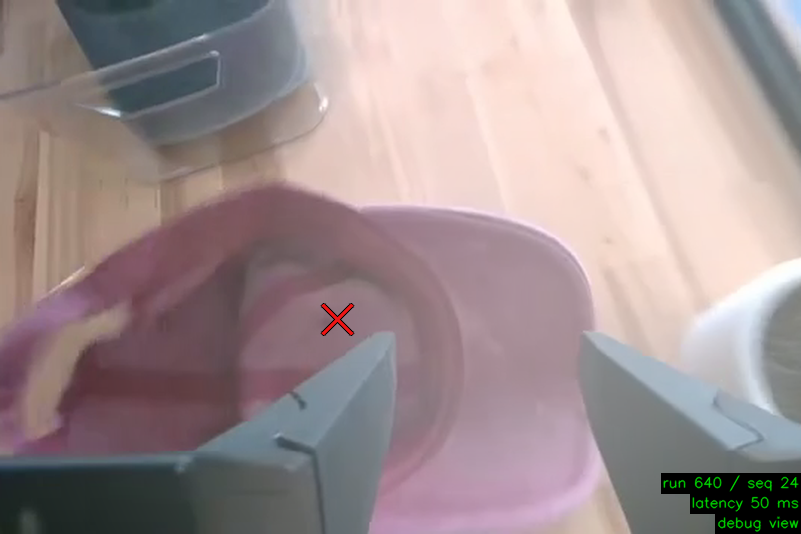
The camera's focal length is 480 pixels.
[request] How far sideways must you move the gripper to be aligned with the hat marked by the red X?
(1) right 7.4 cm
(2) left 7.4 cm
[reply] 2
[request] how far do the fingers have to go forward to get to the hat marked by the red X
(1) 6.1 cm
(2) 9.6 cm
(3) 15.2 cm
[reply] 3
